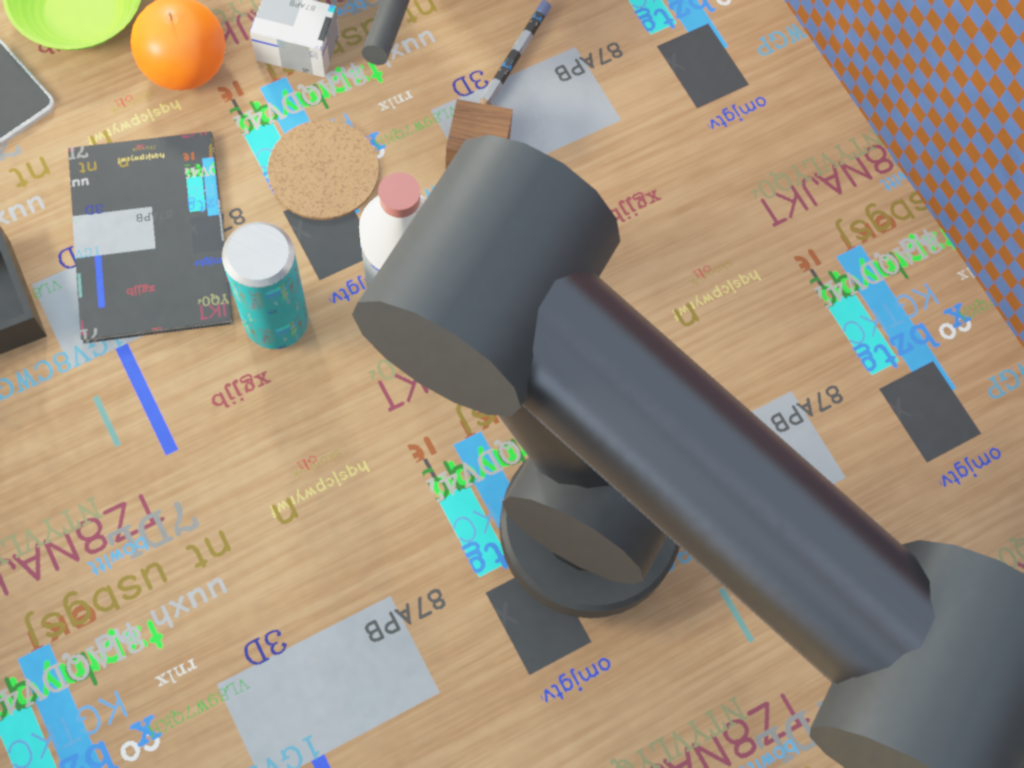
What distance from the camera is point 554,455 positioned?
2.925 ft

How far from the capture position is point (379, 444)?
1156 mm

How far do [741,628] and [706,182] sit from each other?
0.389 meters

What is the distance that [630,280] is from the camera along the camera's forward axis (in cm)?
121.7

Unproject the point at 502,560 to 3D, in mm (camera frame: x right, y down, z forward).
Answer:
(-7, 138, 1129)

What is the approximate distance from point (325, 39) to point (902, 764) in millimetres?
783

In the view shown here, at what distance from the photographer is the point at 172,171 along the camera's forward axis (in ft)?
4.003

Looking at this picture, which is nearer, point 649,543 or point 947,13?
point 649,543

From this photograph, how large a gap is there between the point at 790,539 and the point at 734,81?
64.1 centimetres

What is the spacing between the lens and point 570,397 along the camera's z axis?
0.770 m

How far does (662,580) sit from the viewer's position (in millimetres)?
1098

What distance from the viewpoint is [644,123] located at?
1.270 metres

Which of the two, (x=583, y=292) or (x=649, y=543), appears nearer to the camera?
(x=583, y=292)

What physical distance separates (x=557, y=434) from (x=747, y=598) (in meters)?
0.136

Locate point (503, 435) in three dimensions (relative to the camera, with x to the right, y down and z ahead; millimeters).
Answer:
(-7, 42, 1164)

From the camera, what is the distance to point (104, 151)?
4.013 ft

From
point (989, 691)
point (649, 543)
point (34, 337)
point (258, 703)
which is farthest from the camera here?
point (34, 337)

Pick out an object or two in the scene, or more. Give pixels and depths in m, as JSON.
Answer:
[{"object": "box", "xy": [295, 34], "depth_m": 1.231}, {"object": "can", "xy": [266, 284], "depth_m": 1.057}]
